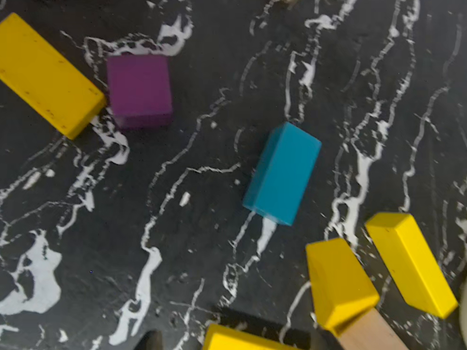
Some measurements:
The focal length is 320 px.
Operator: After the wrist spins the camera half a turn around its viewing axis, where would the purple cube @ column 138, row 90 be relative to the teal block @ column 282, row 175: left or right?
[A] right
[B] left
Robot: A
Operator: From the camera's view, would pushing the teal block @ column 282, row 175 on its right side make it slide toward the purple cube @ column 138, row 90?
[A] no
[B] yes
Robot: B
